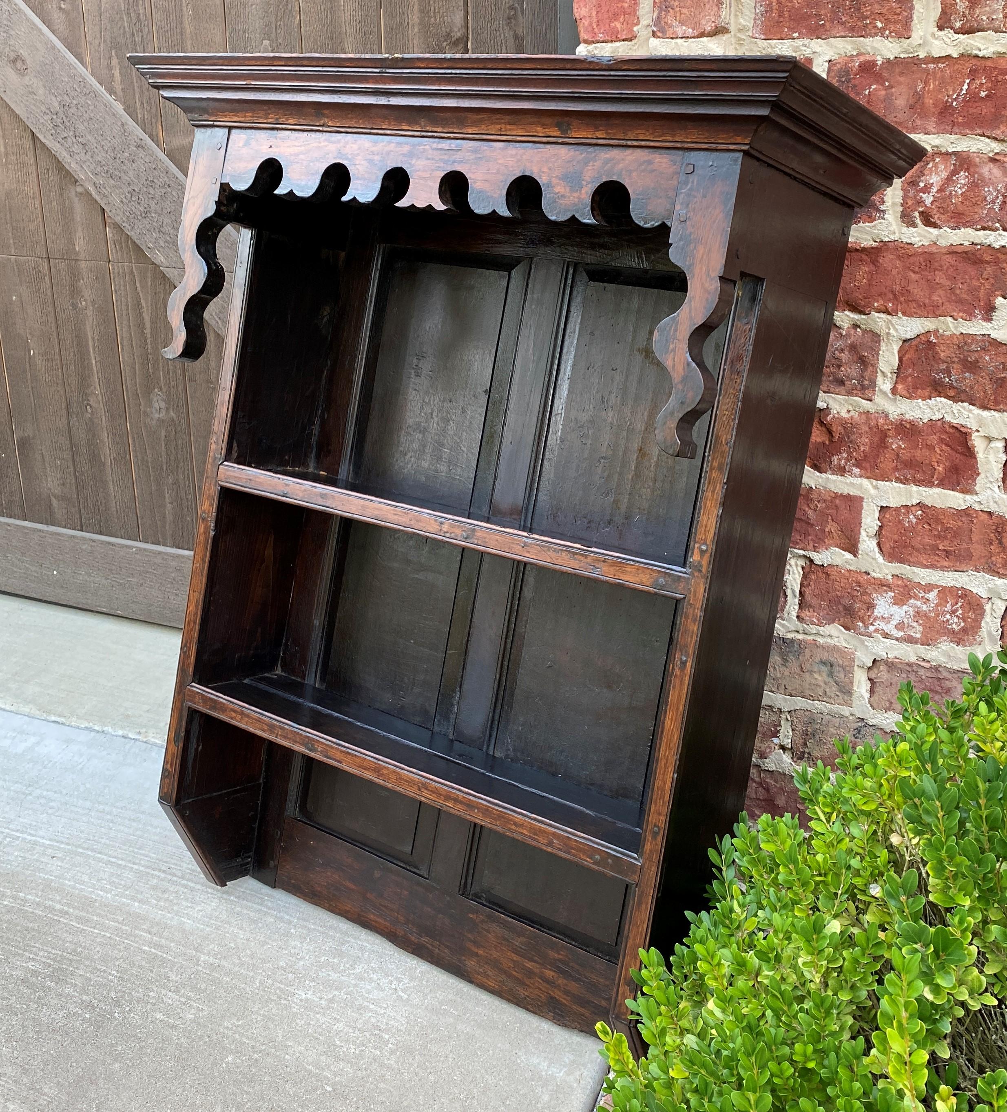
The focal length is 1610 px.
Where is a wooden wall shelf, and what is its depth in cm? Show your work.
Pixel: (501, 483)
Edges: (441, 963), (554, 62)
Size in the image = √((554 − 441)² + (963 − 62)²) = 908 px
Real size ≈ 86.9 cm
Depth = focal length × real size ÷ size in the image = 1610 × 86.9 ÷ 908 = 154.1 cm
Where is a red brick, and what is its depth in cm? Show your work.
Pixel: (889, 606)
Edges: (802, 593), (980, 622)
Size in the image = √((980 − 802)² + (622 − 593)²) = 180 px
Real size ≈ 16.9 cm
Depth = focal length × real size ÷ size in the image = 1610 × 16.9 ÷ 180 = 151.2 cm
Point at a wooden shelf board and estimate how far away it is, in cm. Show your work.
Pixel: (461, 529)
Edges: (217, 473), (688, 583)
Size in the image = √((688 − 217)² + (583 − 473)²) = 484 px
Real size ≈ 43.1 cm
Depth = focal length × real size ÷ size in the image = 1610 × 43.1 ÷ 484 = 143.4 cm
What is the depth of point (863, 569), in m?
1.514
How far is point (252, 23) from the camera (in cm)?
193.7
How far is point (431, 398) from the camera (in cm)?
163.7
